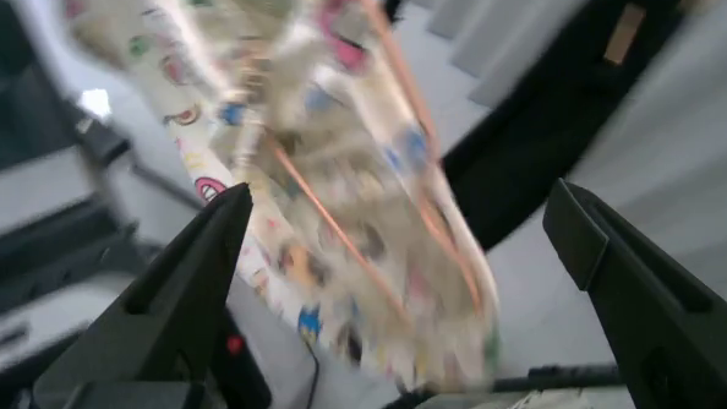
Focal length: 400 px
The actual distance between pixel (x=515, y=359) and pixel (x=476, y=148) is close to ninety-one centimetres.
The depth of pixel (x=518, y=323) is one hundred twenty-six centimetres.
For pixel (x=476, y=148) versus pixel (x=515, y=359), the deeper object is pixel (x=515, y=359).
